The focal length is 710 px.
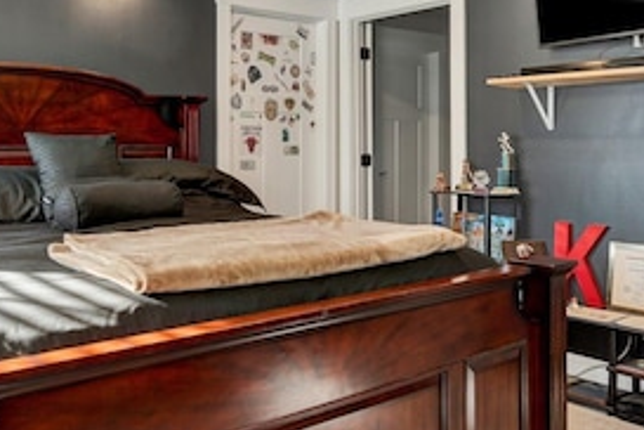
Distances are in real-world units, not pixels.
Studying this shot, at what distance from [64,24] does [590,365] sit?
3.20 meters

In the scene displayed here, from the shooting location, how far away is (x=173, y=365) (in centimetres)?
138

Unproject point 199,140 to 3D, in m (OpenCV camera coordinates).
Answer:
(-0.73, -0.44, 4.08)

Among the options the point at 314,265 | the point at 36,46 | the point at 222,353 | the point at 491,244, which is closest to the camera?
the point at 222,353

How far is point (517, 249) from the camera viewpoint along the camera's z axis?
237cm

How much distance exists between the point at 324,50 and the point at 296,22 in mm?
273

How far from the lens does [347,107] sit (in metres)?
4.82

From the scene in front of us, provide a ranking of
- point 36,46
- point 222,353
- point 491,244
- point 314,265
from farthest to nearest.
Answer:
point 491,244, point 36,46, point 314,265, point 222,353

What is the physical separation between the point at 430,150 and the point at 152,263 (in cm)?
469

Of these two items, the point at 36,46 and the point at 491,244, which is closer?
the point at 36,46

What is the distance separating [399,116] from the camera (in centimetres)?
575

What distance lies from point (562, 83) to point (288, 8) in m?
1.76

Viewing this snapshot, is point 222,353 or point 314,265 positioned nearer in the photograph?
point 222,353

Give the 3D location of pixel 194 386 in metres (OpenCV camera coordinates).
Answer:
(-0.26, 0.34, 1.42)

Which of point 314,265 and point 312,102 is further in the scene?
point 312,102

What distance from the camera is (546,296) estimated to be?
7.61 ft

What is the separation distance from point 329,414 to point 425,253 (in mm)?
608

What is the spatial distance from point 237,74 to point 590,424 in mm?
2641

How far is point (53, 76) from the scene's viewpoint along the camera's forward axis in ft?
11.1

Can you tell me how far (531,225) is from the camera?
13.2ft

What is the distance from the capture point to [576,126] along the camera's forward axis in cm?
379

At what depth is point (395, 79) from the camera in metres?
5.72

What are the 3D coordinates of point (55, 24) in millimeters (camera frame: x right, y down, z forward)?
(-1388, -986, 3436)
